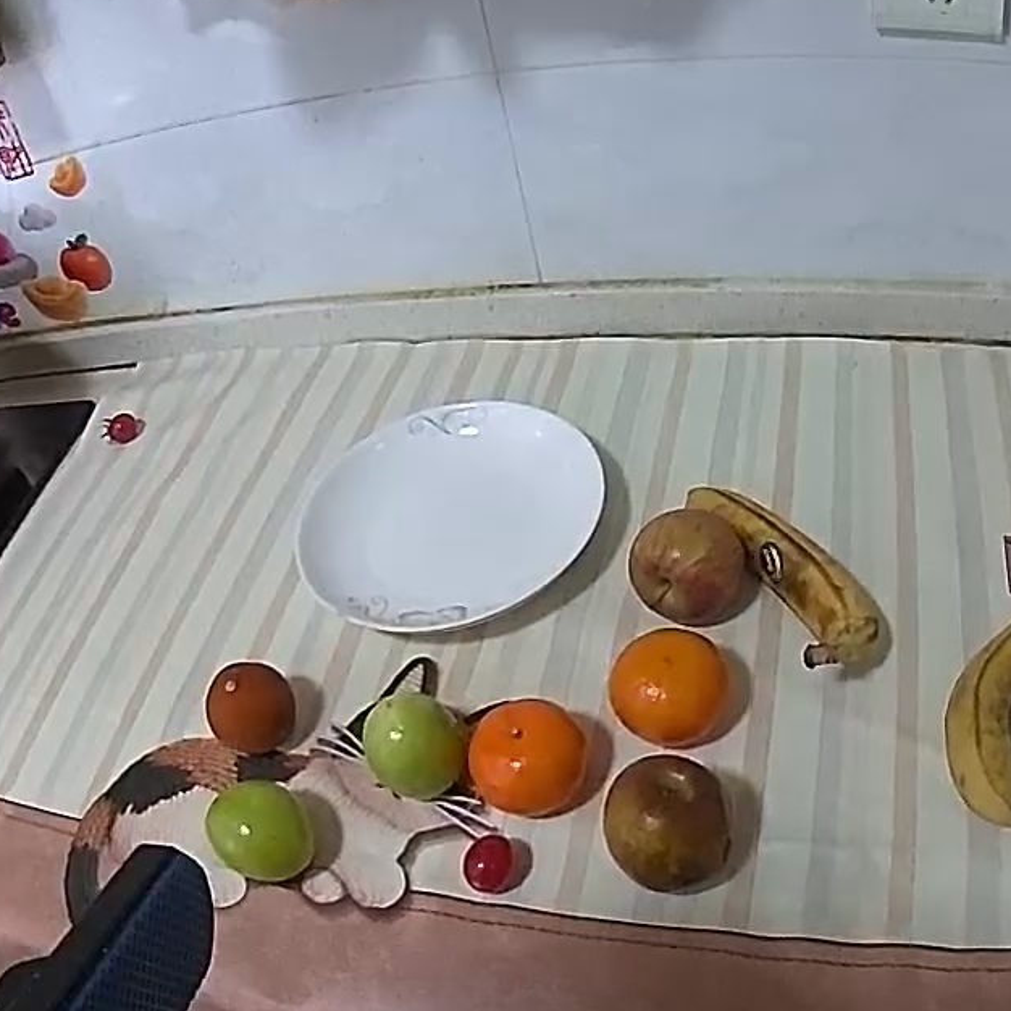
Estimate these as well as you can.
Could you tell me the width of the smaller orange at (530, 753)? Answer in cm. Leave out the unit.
6.4
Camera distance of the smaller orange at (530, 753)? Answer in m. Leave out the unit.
0.499
